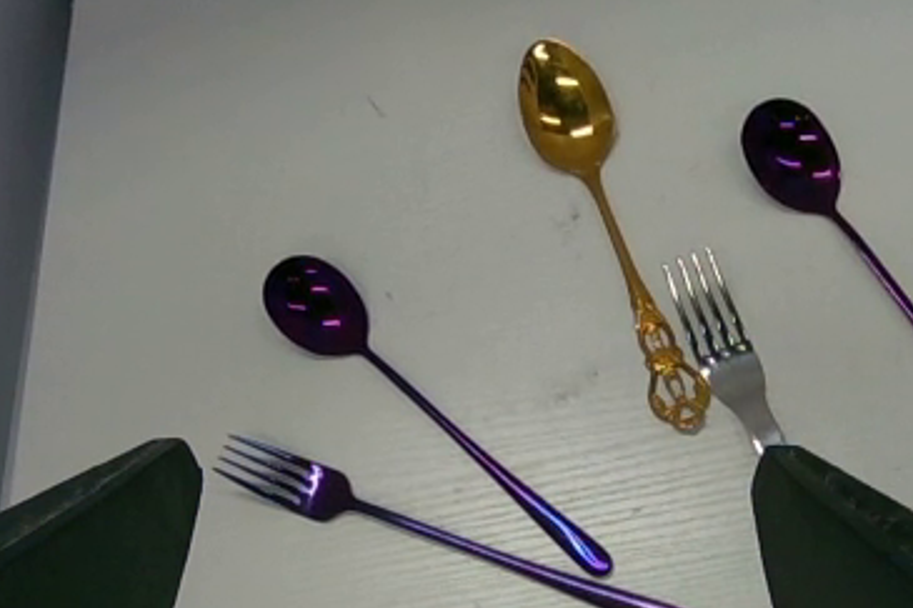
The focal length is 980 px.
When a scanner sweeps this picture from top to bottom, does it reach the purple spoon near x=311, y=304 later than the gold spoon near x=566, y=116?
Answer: Yes
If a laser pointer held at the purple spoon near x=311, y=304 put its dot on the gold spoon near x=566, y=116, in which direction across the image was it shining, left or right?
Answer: Right
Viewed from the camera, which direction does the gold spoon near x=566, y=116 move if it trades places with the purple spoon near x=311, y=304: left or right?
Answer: Left
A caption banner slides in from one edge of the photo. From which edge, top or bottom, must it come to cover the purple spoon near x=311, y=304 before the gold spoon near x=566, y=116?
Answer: Bottom
